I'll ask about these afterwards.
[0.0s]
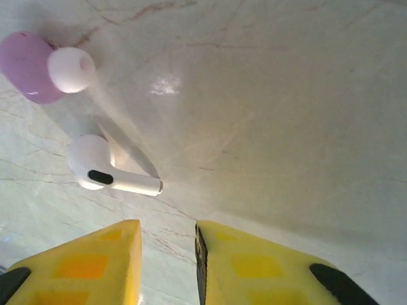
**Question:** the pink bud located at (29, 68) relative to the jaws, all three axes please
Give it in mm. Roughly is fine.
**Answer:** left 37 mm, up 50 mm, forward 10 mm

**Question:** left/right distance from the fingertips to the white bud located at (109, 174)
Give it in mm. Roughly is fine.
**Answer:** left 18 mm

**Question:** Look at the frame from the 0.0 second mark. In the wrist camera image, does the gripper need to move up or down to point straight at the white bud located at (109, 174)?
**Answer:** up

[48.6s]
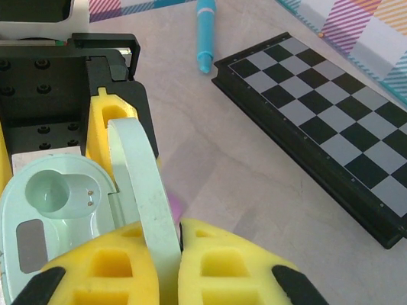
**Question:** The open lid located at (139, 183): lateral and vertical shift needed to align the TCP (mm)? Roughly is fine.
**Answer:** left 7 mm, up 26 mm

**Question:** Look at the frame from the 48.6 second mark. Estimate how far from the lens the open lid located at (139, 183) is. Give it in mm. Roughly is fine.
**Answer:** 75 mm

